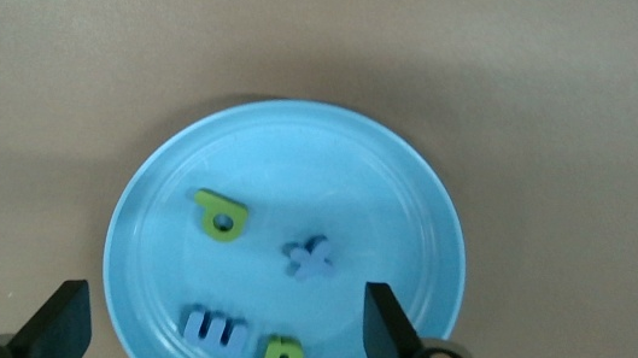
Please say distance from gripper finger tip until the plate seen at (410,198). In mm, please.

143 mm.

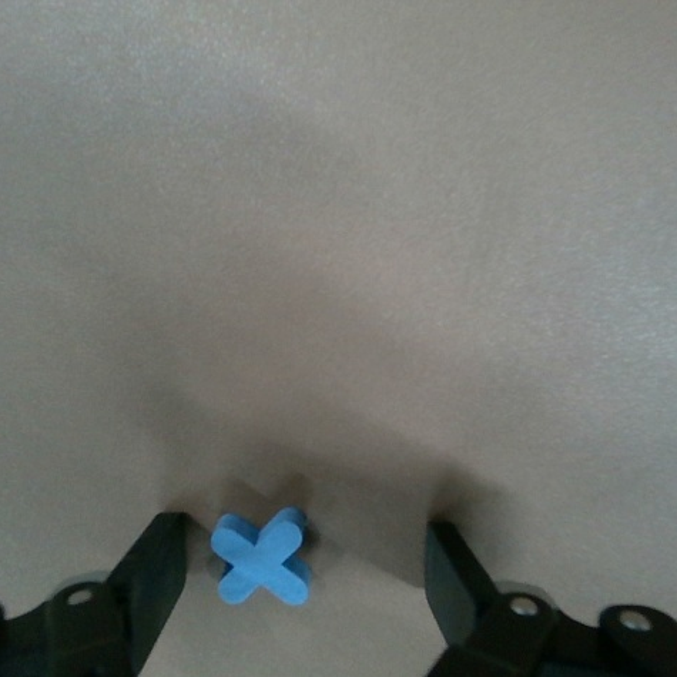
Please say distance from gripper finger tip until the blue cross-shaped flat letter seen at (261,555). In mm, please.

27 mm.

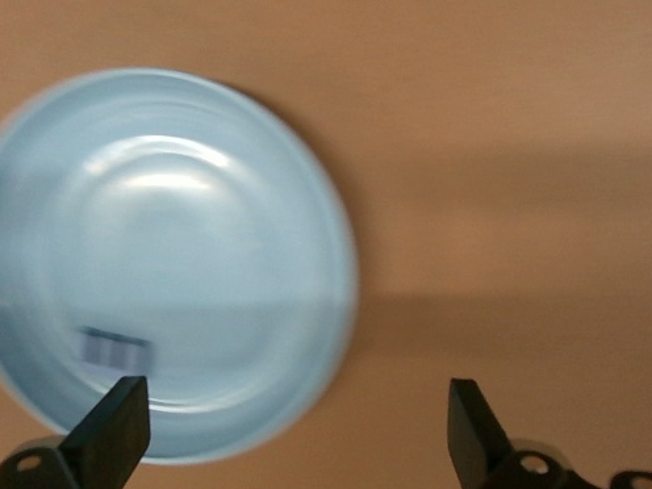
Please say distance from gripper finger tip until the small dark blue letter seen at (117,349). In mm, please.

151 mm.

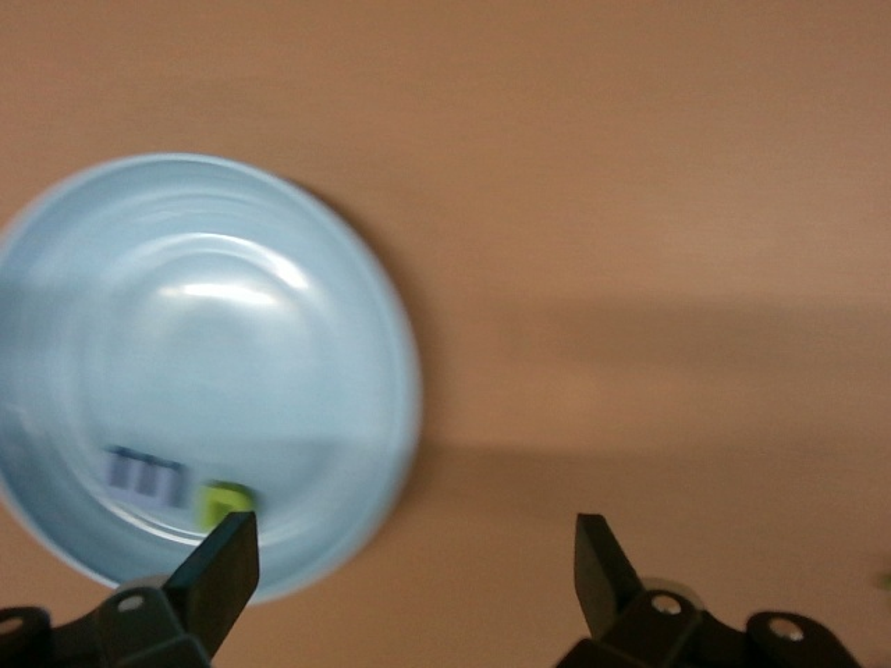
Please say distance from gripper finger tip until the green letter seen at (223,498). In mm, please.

132 mm.

